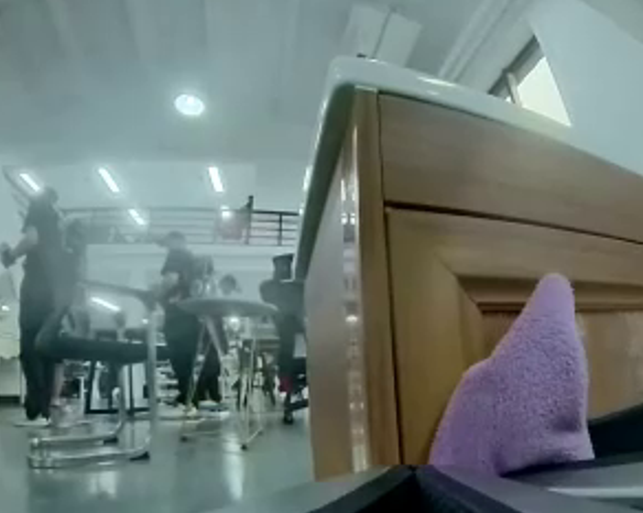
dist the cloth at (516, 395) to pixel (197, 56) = 6.33 meters.
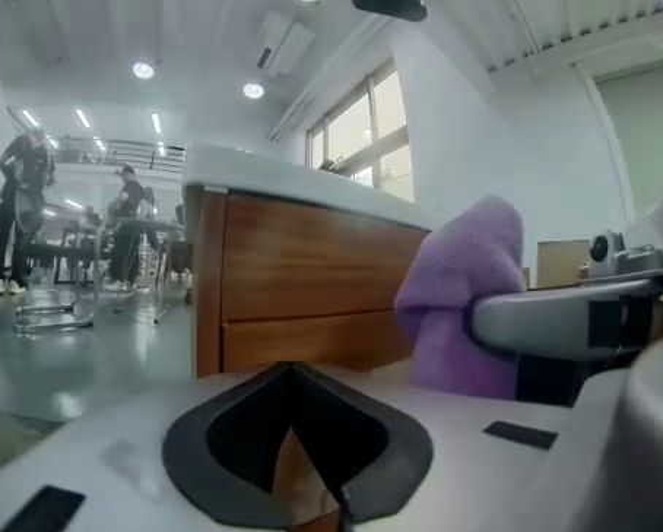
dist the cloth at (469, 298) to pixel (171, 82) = 6.71 meters.
